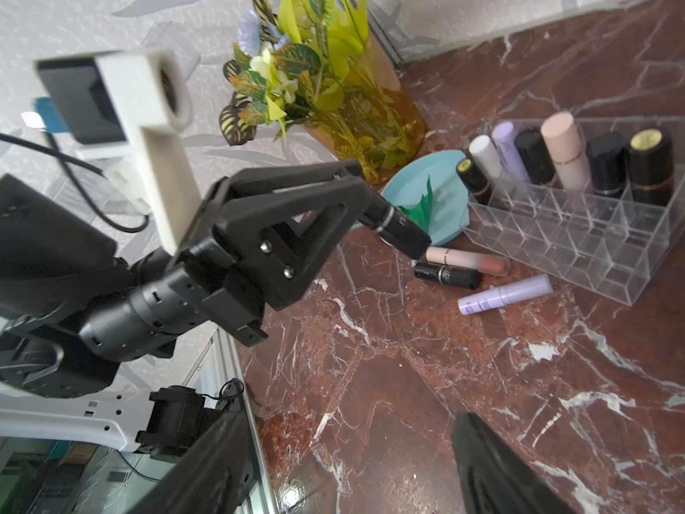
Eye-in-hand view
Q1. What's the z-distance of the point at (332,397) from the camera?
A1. It's roughly 384 mm from the lens.

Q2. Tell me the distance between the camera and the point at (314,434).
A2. I'd say 380 mm.

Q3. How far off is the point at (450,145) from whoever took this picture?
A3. Estimated at 429 mm.

